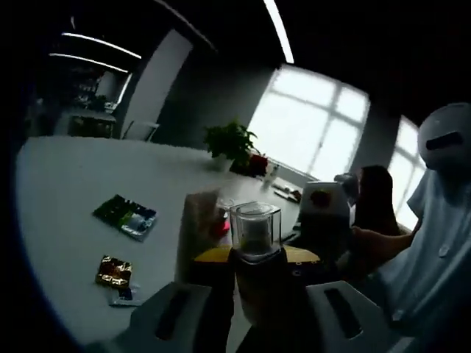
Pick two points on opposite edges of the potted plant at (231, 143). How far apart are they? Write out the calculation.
True span ≈ 28.4 cm
Endpoints: (225, 125), (238, 164)
Apparent span = √((238 - 225)² + (164 - 125)²) = 41 px
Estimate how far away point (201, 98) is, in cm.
254.6
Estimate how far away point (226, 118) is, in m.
2.50
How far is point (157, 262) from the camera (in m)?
0.22
